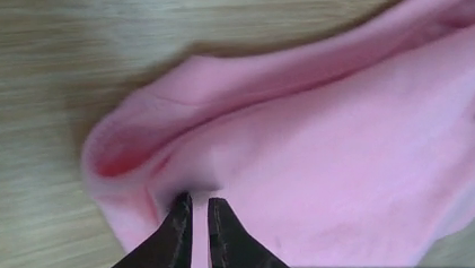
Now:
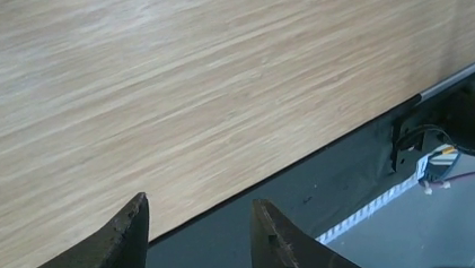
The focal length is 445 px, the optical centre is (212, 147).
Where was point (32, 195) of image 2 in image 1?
out of view
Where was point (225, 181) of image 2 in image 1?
out of view
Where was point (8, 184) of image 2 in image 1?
out of view
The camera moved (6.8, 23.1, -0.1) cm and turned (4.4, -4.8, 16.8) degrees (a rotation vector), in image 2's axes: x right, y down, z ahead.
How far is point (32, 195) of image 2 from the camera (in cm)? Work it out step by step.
Match in image 1: out of view, so can't triangulate
Depth ≈ 27.1 cm
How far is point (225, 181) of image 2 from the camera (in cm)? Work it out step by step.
Match in image 1: out of view, so can't triangulate
Depth ≈ 35.9 cm
